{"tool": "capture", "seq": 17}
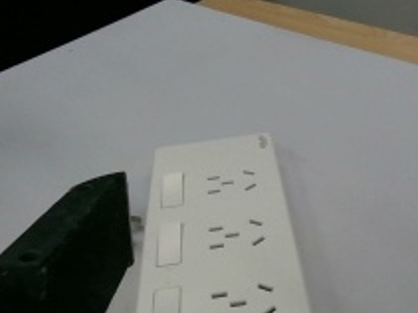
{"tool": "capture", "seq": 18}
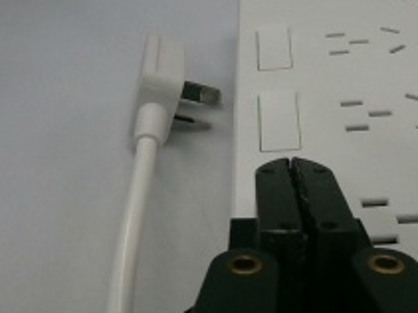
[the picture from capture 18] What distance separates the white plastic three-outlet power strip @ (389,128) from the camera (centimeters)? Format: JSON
{"result_cm": 13.9}

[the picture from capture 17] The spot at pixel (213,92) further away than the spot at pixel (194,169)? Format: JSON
{"result": true}

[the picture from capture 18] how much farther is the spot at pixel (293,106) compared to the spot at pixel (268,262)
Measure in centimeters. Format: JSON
{"result_cm": 8.4}

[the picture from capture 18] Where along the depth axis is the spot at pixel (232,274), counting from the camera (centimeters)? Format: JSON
{"result_cm": 6.5}

